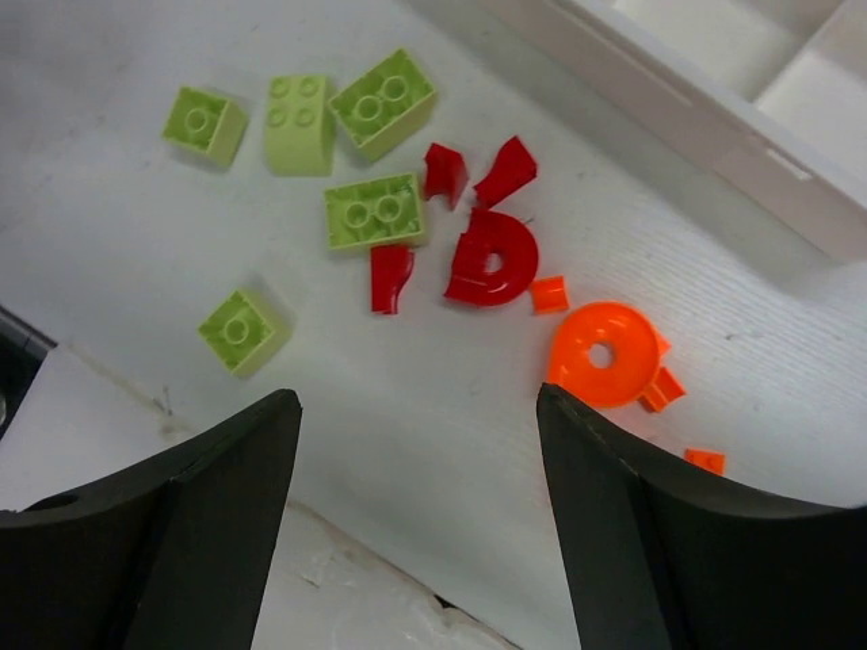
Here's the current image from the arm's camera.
If someone said the orange round lego located at (615, 325) is to the right of the lime brick located at (389, 102) in this photo, would they be right?
Yes
If the robot grabbed the orange round lego located at (615, 325) when it meant to grab the lime brick located at (389, 102), did it err to the right or left?
Right
